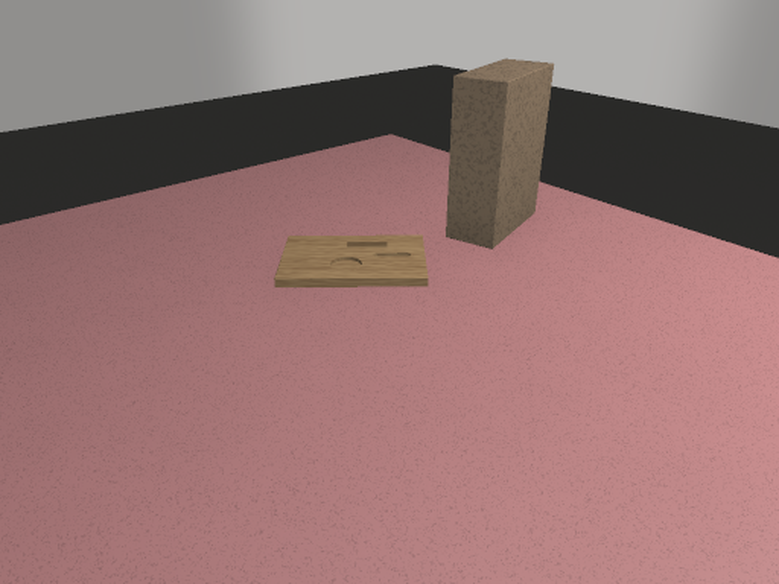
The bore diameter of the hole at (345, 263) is 3cm.
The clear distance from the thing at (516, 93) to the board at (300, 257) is 3cm.
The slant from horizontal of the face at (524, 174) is 90°.
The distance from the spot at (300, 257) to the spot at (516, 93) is 25cm.
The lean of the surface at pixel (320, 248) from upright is 90°.
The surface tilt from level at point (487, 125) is 90°.
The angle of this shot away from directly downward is 60°.
